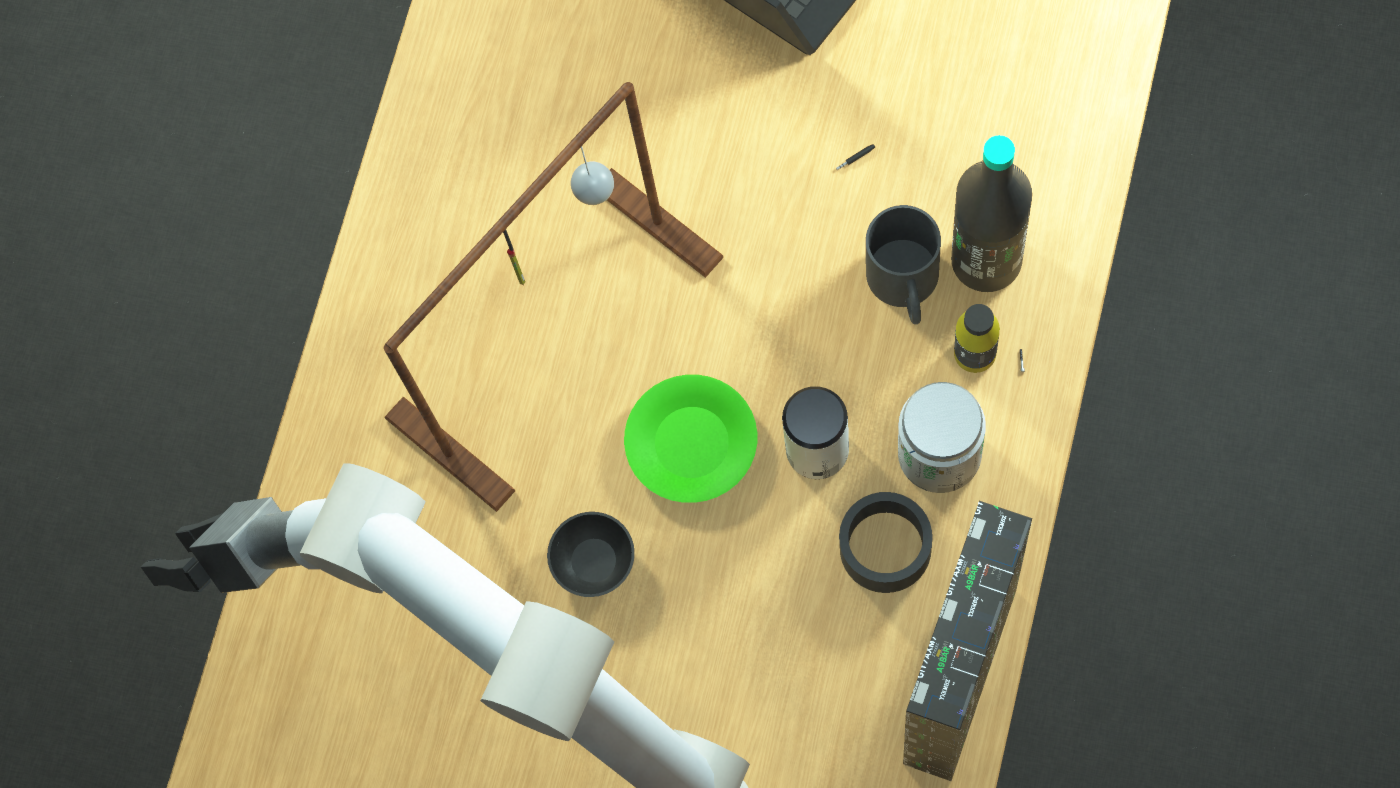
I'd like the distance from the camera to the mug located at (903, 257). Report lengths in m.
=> roughly 2.79 m
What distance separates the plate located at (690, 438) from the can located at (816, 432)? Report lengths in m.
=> roughly 0.18 m
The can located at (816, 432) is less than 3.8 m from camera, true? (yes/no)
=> yes
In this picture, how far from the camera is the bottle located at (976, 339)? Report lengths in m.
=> roughly 2.67 m
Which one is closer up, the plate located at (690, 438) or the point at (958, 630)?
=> the point at (958, 630)
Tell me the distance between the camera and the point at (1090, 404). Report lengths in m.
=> roughly 3.39 m
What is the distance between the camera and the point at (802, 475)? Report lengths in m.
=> roughly 2.72 m
